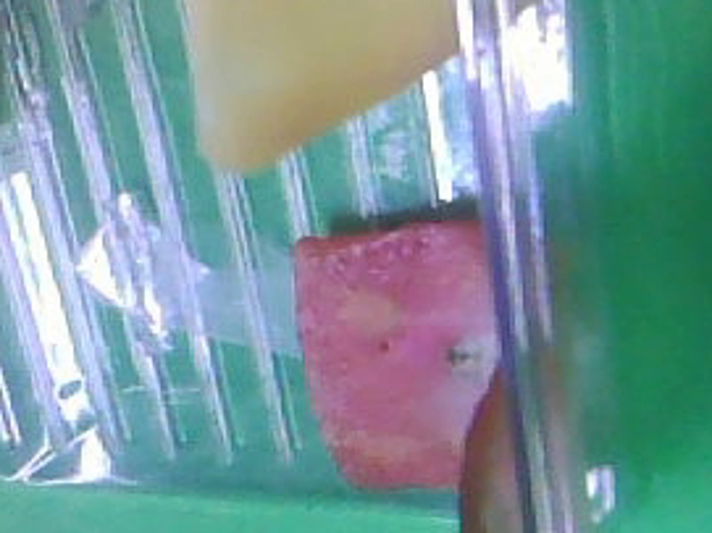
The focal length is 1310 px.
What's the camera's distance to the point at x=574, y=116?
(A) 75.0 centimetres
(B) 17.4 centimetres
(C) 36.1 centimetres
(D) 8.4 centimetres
(B)
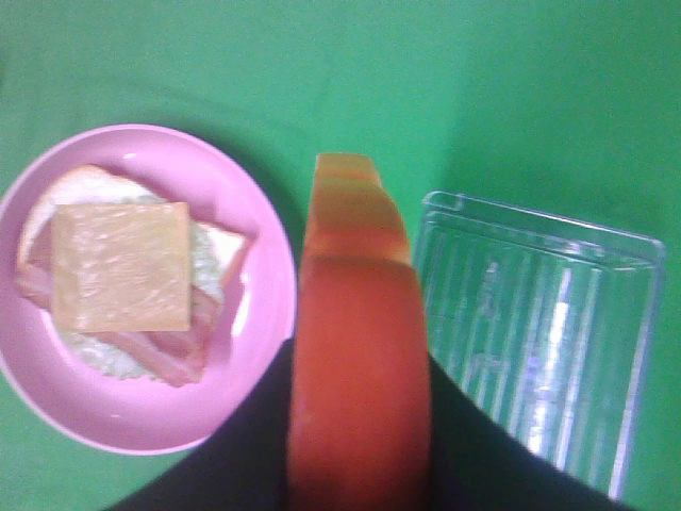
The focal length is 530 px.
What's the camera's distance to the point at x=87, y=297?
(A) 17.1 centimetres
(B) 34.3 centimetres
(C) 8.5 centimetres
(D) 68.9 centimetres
(B)
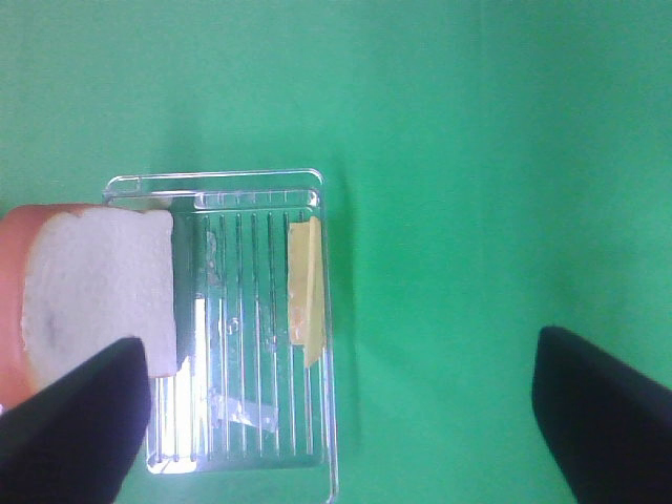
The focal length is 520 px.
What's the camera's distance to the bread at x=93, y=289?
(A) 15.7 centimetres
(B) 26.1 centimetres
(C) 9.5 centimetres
(B)
